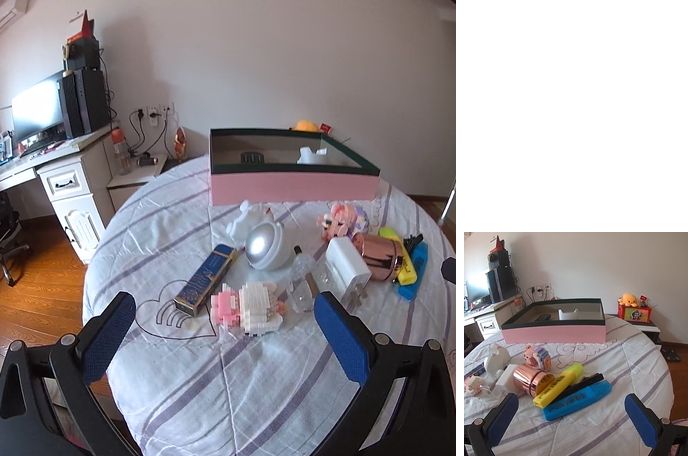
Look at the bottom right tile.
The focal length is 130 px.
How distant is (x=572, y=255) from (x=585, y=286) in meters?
0.378

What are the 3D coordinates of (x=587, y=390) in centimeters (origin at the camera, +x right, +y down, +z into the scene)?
(1.7, 6.4, 16.7)

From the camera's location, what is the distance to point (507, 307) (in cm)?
111.1

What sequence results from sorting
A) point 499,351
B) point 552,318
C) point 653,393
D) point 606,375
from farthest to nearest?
point 552,318 → point 499,351 → point 606,375 → point 653,393

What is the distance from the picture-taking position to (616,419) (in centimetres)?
13.7

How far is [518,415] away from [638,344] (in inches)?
11.30

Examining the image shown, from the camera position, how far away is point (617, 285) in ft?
3.995

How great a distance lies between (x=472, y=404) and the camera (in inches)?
6.09

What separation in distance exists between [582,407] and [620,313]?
4.116 ft

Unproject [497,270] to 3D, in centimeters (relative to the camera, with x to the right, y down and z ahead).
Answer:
(-73.9, -75.1, 91.2)

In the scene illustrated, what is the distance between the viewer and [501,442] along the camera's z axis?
0.352 ft

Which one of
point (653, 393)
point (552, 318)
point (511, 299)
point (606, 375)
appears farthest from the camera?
point (511, 299)

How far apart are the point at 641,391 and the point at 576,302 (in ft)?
1.328

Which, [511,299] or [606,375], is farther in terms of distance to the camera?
[511,299]

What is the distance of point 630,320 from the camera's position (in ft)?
3.900

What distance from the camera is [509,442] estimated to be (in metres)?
0.109

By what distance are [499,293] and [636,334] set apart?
4.168 feet

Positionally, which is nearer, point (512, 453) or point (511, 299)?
point (512, 453)

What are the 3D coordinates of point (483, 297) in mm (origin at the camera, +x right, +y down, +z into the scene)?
(-1162, -645, 1233)

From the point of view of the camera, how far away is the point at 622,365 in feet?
0.735

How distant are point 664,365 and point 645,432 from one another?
211 millimetres

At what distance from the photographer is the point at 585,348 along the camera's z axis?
0.926 feet

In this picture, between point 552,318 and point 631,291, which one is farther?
point 631,291
